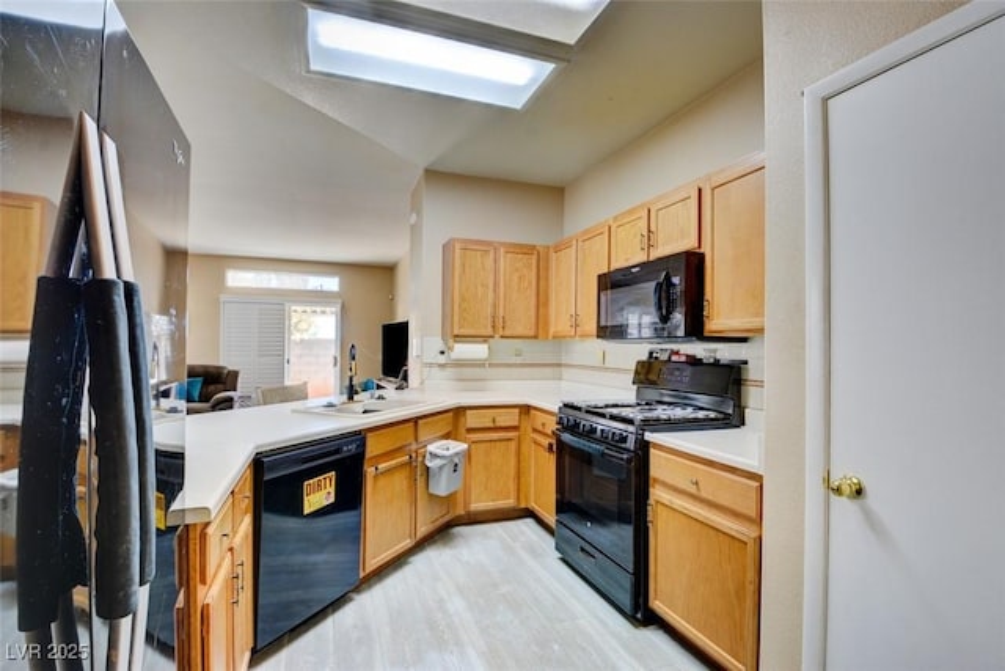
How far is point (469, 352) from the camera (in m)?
3.729
